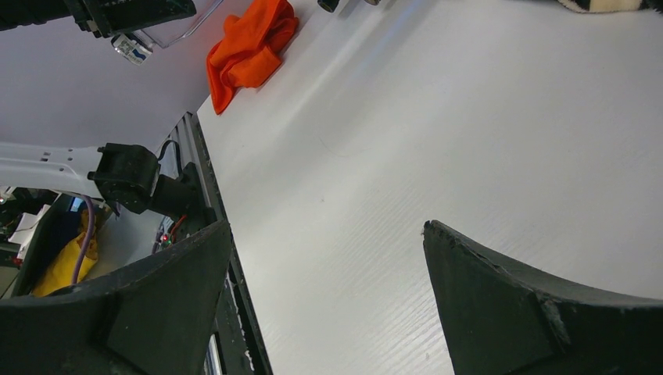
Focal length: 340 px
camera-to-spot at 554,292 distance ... 70 mm.
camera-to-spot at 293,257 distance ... 383 mm.
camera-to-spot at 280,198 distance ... 443 mm.
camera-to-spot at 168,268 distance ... 92 mm.
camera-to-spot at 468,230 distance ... 268 mm.
